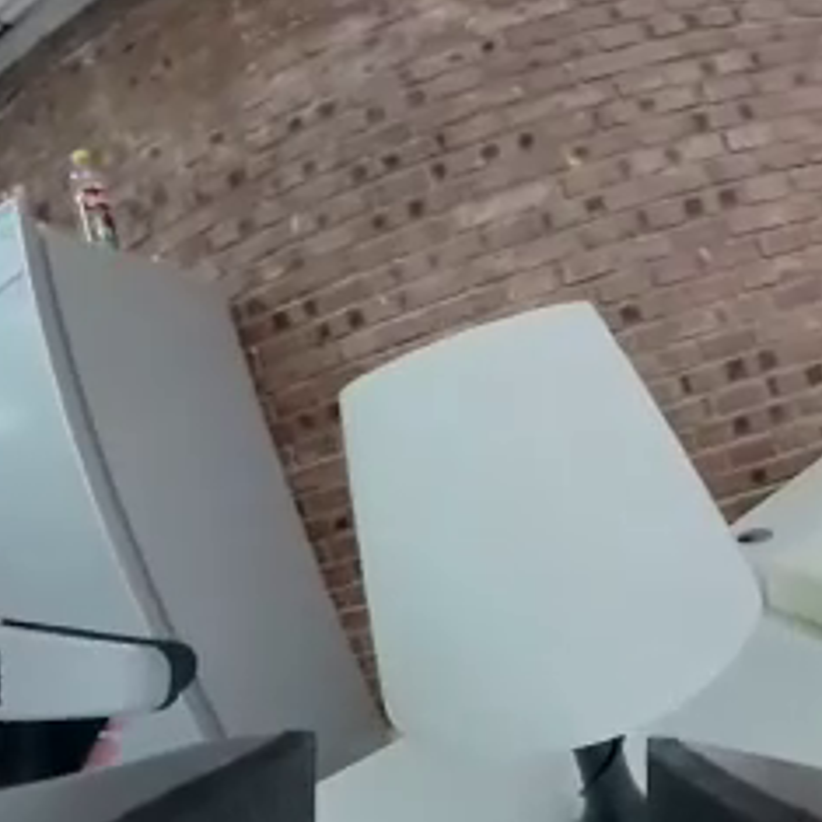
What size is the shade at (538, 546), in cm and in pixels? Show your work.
Actual size ≈ 17.4 cm
Opposite edges: (468, 334), (602, 736)
Size in the image = √((602 - 468)² + (736 - 334)²) = 424 px
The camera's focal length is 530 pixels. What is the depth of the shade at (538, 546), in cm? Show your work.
Depth = focal length · actual size / size in the image = 530 · 17.4 / 424 = 21.8 cm
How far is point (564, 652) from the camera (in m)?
0.203
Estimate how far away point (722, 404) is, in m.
1.052
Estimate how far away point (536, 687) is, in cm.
20.4
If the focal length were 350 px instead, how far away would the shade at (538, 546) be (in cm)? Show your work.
Depth = focal length · actual size / size in the image = 350 · 17.4 / 424 = 14.4 cm
